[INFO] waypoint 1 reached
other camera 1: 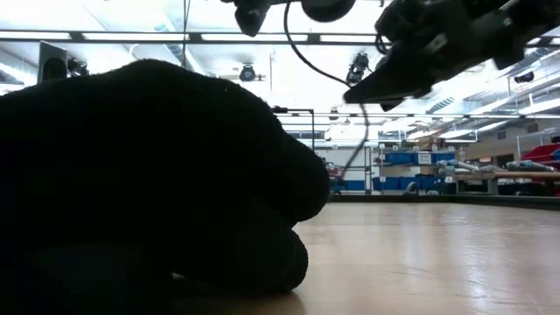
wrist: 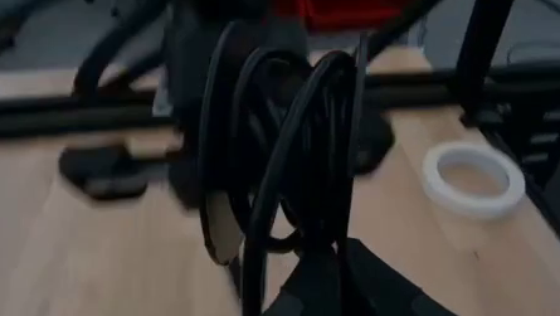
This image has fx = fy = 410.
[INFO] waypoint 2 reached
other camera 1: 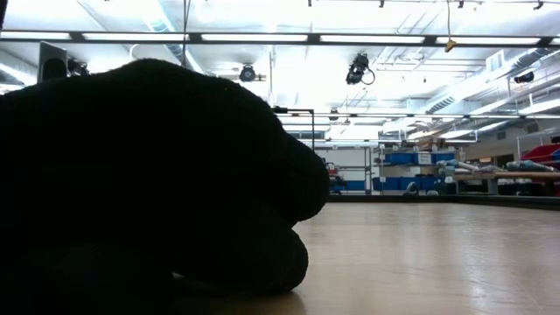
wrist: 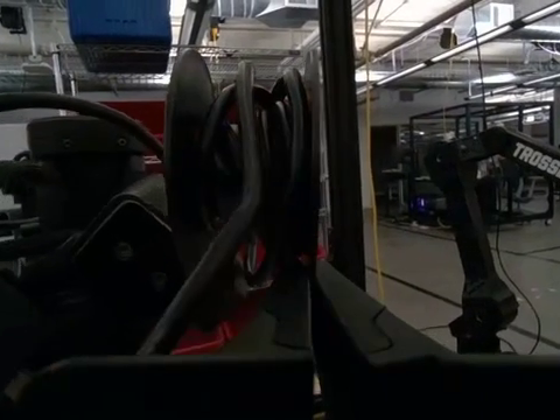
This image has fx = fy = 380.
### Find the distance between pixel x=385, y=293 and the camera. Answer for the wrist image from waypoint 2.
Along the camera's viewing axis, pixel x=385, y=293 is 307.9 cm out.

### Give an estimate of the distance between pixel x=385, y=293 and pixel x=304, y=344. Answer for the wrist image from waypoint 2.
From pixel x=385, y=293 to pixel x=304, y=344 it is 320.6 cm.

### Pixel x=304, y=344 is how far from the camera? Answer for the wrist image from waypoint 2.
The camera sees pixel x=304, y=344 at a depth of 6.1 cm.

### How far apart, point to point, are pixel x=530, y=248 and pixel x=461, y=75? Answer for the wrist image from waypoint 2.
The estimated distance from pixel x=461, y=75 to pixel x=530, y=248 is 246.2 cm.

